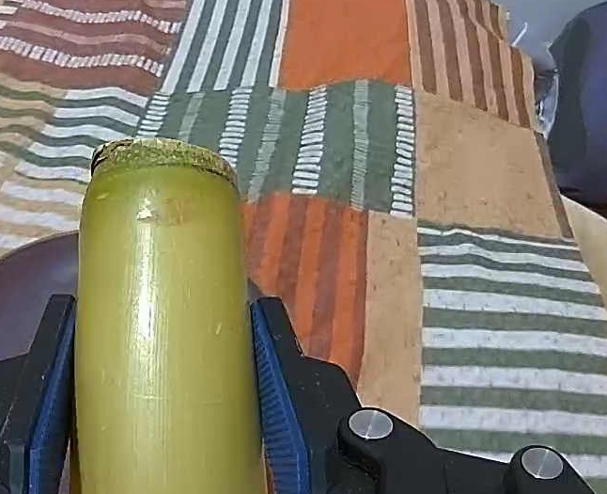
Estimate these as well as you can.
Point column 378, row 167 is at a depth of 16.0 in.
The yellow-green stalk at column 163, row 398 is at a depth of 3.5 in.
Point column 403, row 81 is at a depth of 18.0 in.
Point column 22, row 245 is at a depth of 13.7 in.
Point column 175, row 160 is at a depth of 4.4 in.
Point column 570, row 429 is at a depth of 11.1 in.
